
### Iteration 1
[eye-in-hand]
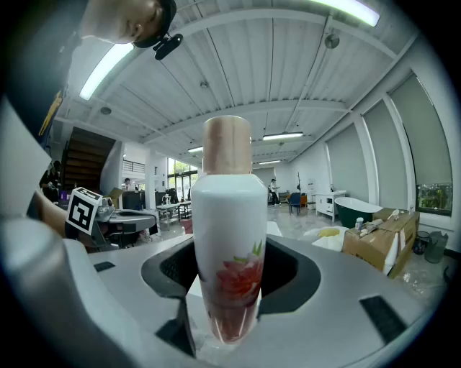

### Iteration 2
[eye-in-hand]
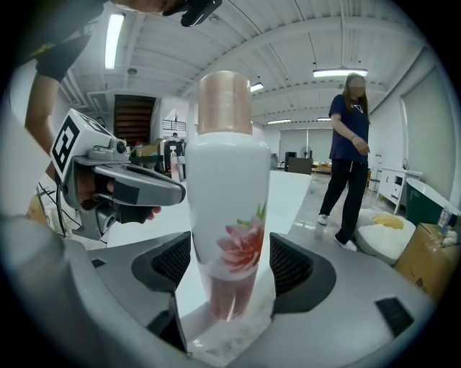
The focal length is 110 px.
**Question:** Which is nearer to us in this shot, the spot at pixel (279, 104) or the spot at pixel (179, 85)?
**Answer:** The spot at pixel (179, 85)

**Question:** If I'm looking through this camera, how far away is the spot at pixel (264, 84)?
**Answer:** About 2.37 metres

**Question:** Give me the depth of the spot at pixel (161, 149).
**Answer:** About 2.76 metres

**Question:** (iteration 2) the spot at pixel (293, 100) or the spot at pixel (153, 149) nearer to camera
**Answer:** The spot at pixel (153, 149)

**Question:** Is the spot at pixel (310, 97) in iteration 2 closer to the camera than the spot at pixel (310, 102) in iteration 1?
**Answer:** No

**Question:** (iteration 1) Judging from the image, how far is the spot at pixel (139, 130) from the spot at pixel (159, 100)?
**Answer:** About 1.24 metres

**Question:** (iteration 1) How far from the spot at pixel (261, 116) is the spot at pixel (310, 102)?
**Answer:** About 1.16 metres

